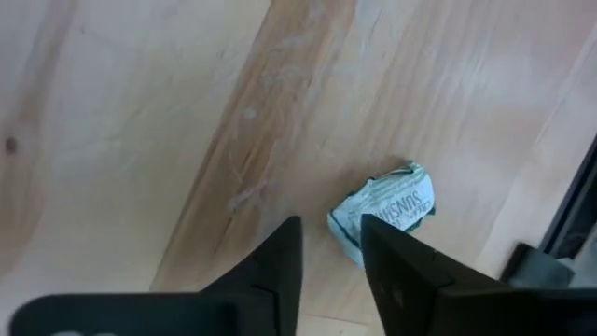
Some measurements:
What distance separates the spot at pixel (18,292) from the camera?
7.9 centimeters.
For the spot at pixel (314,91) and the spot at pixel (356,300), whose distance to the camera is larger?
The spot at pixel (356,300).
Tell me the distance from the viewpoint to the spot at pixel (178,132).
8.4 centimeters.
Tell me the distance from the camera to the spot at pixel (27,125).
7.2 centimeters.
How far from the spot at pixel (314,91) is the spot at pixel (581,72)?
13.7 centimeters.
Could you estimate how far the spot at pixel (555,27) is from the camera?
12.8 centimeters.
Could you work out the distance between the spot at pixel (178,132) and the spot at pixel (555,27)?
15.8 centimeters.
